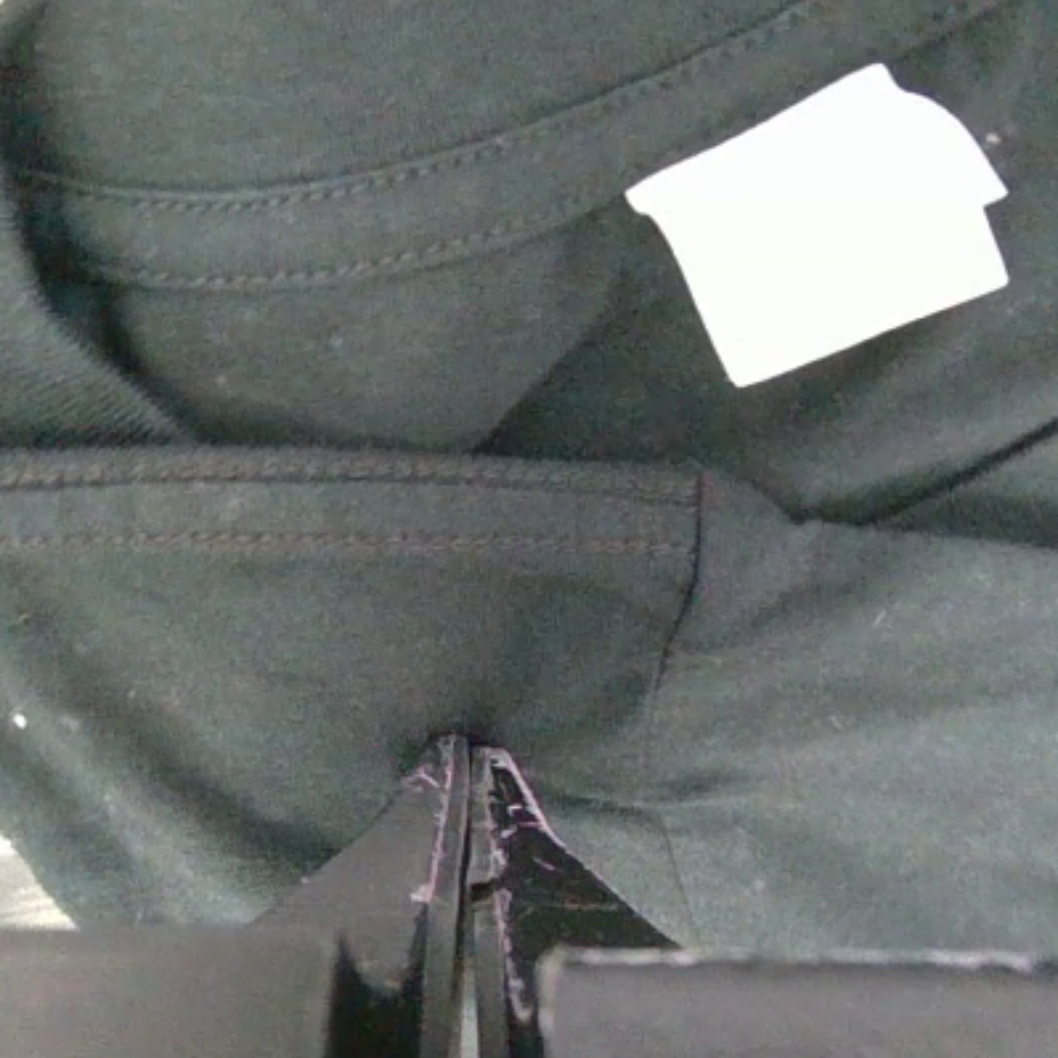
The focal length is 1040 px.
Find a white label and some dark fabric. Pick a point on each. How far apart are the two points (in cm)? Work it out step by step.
White label: pixel (831, 226), depth ≈ 12.0 cm
Dark fabric: pixel (234, 409), depth ≈ 12.4 cm
Difference in the image plane ≈ 7.3 cm
Depth difference = 12.4 - 12.0 = 0.4 cm
Distance = √(difference in the image plane² + depth difference²) = √(7.3² + 0.4²) = 7.3 cm
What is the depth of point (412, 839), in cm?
10.8
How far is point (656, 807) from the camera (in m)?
0.155
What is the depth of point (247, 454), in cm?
12.1
